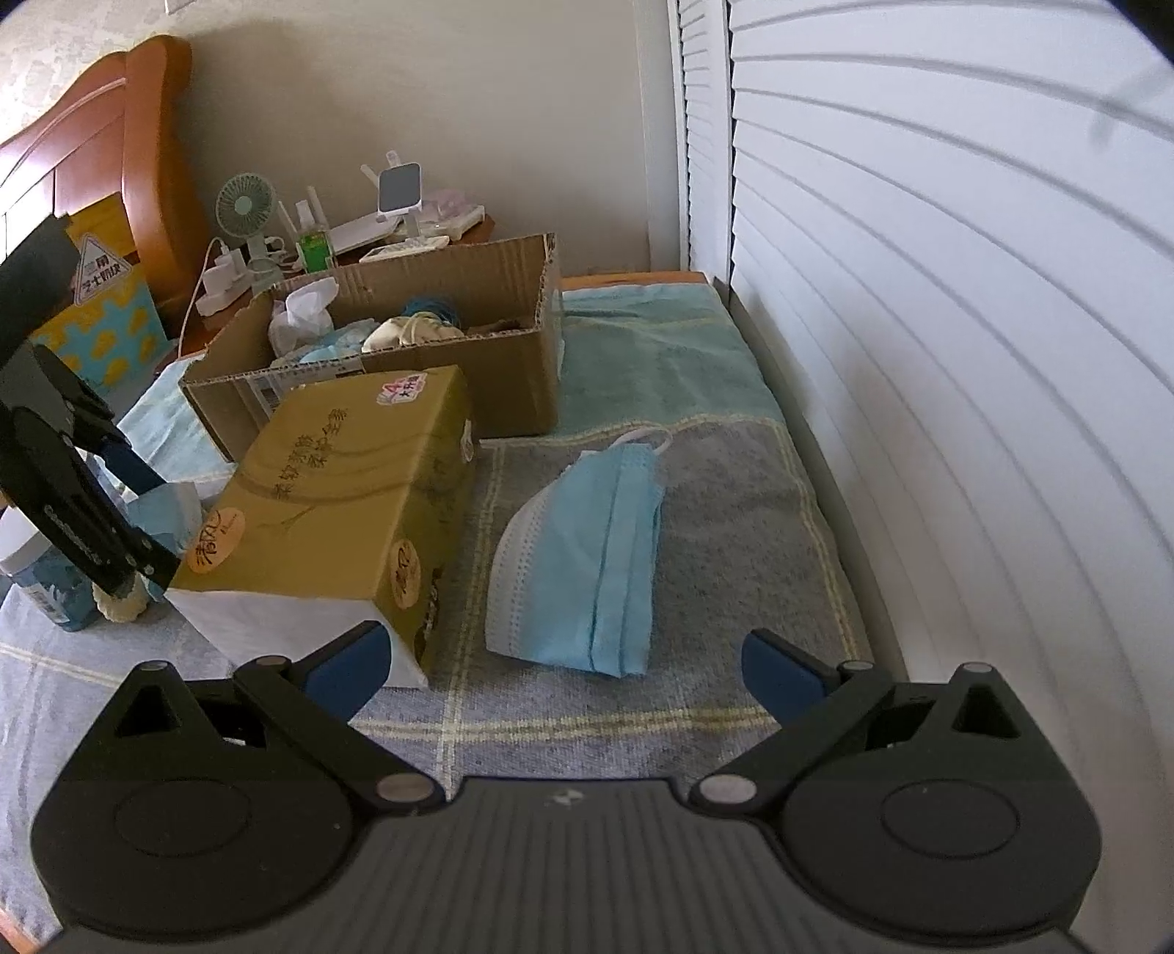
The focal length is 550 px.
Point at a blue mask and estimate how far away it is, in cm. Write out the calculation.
Position in the image: (577, 555)
Opposite edges: (501, 539), (656, 554)
Span in pixels = √((656 − 501)² + (554 − 539)²) = 156 px
Real span ≈ 5.5 cm
Distance from the camera = focal length × real span / span in pixels = 550 × 5.5 / 156 = 19.4 cm
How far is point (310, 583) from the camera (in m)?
0.156
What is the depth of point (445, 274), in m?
0.348
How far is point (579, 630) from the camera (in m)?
0.172
